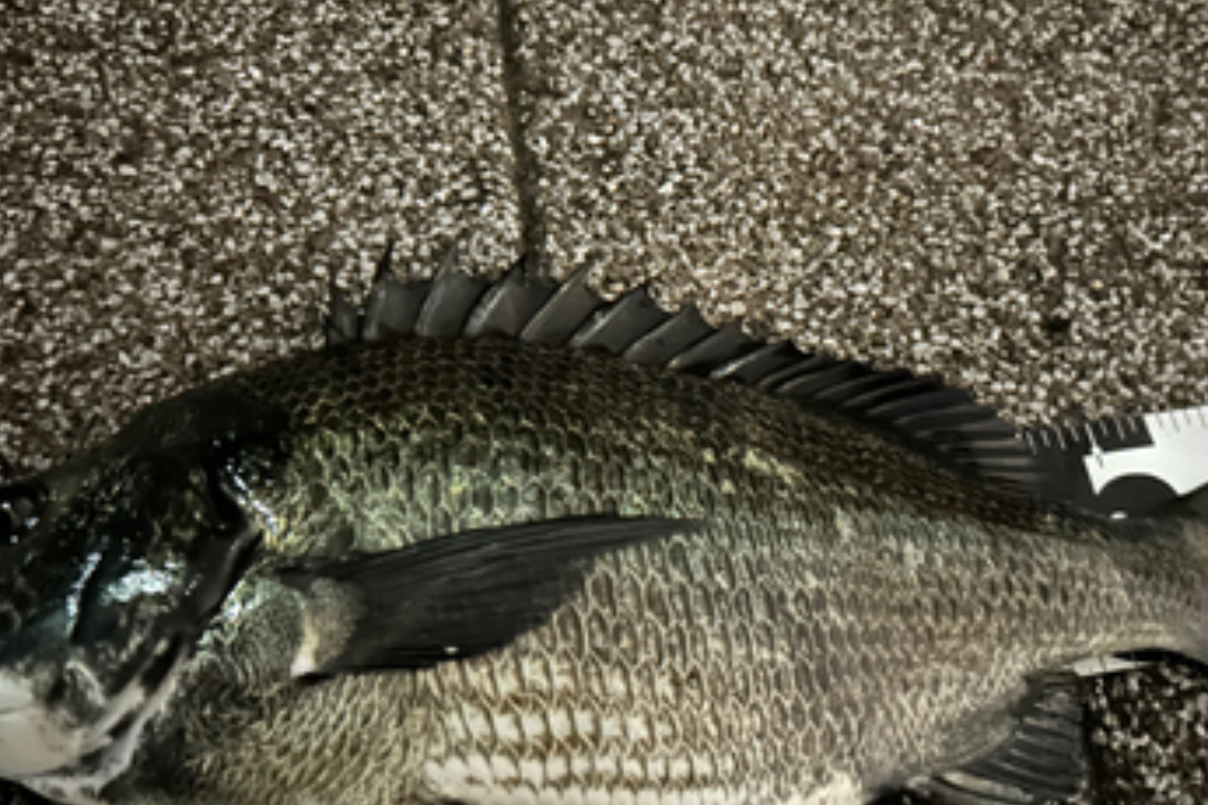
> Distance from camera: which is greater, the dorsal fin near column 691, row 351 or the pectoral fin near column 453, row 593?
the dorsal fin
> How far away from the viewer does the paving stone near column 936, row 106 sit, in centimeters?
roughly 85.4cm
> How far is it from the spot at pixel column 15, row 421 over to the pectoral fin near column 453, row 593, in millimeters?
roughly 262mm
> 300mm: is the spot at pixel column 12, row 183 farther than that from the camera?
yes
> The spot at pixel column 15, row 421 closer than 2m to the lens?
yes
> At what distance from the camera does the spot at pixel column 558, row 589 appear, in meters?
roughly 0.585m
